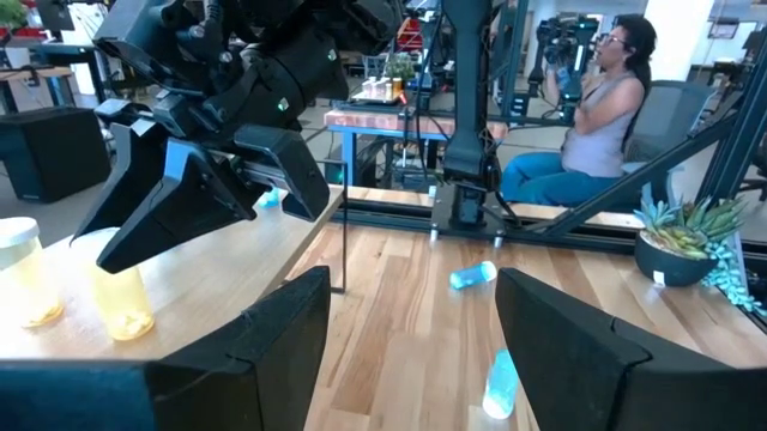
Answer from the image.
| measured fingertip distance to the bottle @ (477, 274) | 44.7 centimetres |
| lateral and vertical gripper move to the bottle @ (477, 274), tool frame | 11.5 centimetres to the right / 20.1 centimetres down |
